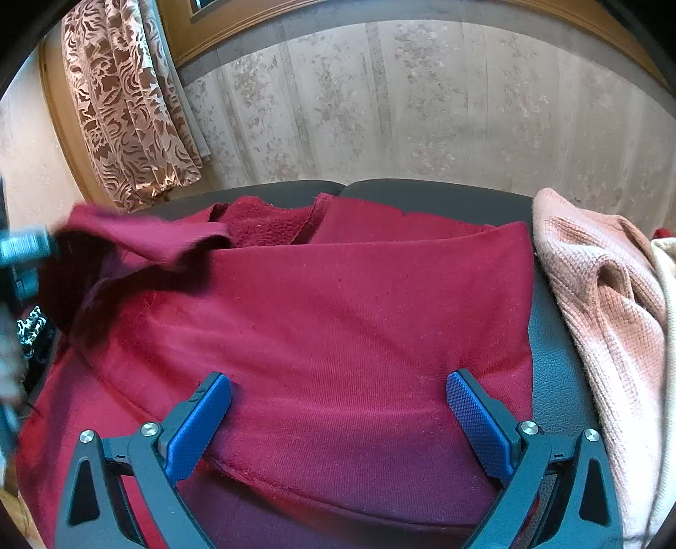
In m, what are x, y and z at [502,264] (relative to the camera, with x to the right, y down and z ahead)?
(0.093, -0.017, 0.124)

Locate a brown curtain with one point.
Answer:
(127, 118)

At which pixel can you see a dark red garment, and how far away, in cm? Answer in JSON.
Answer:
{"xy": [338, 304], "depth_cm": 13.3}

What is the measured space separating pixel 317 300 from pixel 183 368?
0.288 ft

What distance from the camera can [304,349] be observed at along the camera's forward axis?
0.127 m

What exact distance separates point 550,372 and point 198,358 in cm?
20.1

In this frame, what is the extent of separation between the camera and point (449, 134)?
396 millimetres

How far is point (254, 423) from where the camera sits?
0.103 meters

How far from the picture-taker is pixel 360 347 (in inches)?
4.82

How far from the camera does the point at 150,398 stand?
11.5 centimetres

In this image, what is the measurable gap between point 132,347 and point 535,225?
331 mm

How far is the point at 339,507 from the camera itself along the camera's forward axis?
0.243 feet

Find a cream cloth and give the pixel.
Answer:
(666, 270)

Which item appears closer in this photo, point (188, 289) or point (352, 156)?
point (188, 289)

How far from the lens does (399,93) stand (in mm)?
368

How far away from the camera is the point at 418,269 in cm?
13.7

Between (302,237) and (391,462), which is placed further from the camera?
(302,237)

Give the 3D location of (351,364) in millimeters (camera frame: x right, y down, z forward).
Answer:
(7, 33, 119)

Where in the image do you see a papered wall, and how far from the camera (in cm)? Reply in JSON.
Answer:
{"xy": [423, 106], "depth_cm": 37.2}

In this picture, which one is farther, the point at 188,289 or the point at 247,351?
the point at 188,289

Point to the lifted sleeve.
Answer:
(148,237)

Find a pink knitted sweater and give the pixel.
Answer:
(600, 304)

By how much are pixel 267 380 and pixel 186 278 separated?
0.331ft
